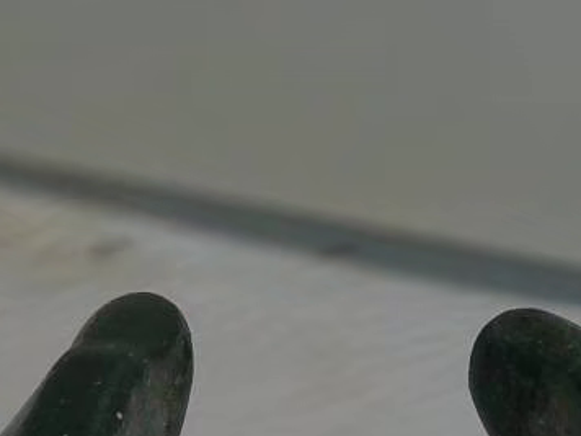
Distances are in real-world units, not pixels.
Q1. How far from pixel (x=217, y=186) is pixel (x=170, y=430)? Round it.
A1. 8 centimetres

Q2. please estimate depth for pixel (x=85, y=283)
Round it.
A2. 16 centimetres

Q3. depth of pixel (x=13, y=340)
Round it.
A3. 17 centimetres

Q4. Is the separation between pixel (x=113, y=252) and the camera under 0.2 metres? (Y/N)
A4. Y

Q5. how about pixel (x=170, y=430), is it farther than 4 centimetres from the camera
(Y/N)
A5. Y

